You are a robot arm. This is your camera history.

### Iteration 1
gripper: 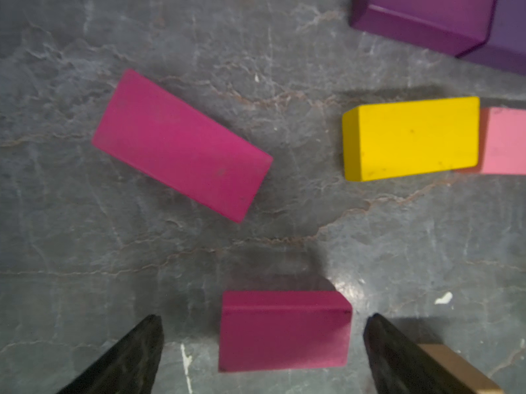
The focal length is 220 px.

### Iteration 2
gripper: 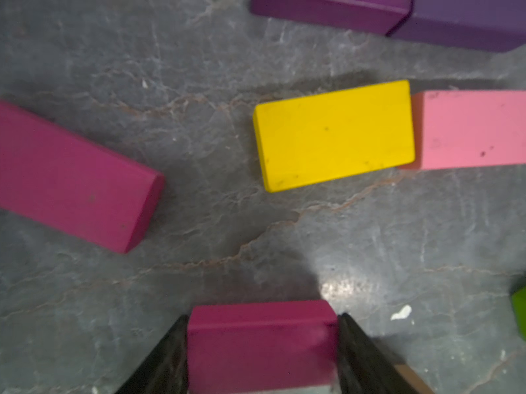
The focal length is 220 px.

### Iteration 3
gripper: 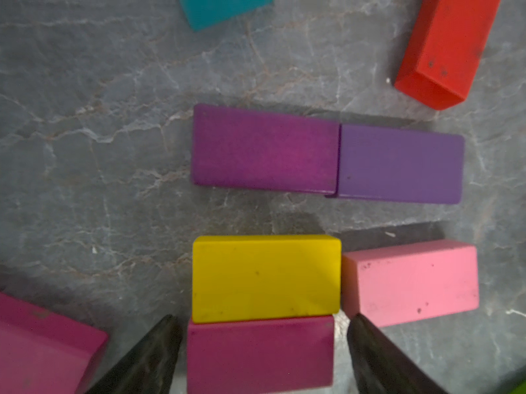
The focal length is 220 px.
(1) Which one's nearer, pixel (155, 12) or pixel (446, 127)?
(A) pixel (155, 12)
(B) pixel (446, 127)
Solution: A
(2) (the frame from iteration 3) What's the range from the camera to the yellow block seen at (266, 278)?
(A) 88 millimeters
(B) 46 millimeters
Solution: A
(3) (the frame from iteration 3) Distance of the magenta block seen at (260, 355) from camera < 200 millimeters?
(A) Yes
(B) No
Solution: A
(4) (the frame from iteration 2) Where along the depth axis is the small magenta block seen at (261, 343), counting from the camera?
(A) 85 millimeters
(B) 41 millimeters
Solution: A
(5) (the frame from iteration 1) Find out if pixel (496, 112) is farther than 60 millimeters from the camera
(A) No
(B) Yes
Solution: B
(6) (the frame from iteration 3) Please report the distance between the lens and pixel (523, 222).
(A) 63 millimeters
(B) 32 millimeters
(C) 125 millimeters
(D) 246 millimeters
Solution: C
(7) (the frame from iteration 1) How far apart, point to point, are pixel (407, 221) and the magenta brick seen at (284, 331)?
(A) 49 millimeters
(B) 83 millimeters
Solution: B
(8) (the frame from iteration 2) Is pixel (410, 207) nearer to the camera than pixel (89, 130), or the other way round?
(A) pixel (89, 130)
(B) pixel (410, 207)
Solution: A
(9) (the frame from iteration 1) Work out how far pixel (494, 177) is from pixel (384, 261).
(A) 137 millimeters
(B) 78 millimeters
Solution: B
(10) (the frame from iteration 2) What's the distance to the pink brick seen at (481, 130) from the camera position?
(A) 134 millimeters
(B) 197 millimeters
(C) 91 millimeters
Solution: C
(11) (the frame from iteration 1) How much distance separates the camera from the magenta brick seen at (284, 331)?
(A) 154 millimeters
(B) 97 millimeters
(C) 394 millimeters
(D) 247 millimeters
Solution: B
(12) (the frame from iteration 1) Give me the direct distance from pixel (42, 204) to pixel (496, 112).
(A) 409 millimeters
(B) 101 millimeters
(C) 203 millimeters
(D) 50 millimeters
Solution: C
